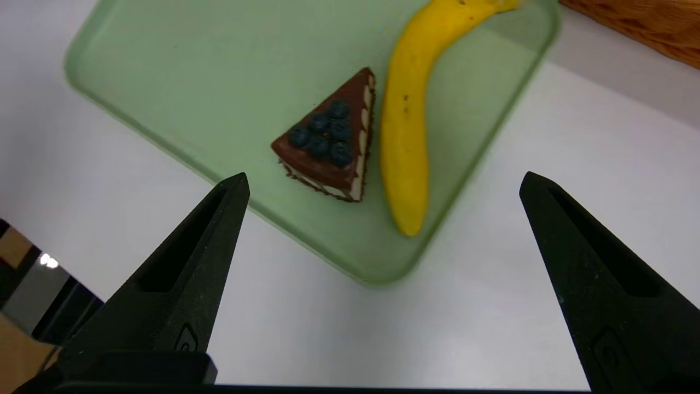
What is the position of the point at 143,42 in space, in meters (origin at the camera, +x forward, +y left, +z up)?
(0.336, 0.201, 0.150)

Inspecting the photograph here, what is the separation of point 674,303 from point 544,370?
0.22m

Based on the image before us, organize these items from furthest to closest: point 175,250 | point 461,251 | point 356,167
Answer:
point 461,251 → point 356,167 → point 175,250

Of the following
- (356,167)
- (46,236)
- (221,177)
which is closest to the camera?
(356,167)

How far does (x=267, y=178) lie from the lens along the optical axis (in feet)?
0.98

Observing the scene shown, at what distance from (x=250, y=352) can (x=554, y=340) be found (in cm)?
22.9

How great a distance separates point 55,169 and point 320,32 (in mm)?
282

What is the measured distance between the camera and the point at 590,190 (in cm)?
26.1

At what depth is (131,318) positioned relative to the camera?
0.216ft

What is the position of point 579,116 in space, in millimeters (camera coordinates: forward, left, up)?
(269, -173, 63)

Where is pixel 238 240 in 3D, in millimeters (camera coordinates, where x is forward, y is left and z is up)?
(297, 96, -34)

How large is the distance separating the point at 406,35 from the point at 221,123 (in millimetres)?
172

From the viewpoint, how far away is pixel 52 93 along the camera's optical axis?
347mm

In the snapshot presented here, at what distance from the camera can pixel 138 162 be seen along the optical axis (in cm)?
32.2

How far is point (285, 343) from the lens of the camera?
0.920 feet

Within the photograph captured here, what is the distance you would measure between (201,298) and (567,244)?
3.62 inches

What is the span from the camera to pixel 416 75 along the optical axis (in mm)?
252

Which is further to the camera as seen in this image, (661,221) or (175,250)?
(661,221)

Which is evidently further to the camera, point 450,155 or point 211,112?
point 211,112

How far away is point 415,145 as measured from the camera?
24.7 centimetres

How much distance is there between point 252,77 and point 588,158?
281 millimetres

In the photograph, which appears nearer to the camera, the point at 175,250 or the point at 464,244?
the point at 175,250

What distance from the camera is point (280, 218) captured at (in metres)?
0.29
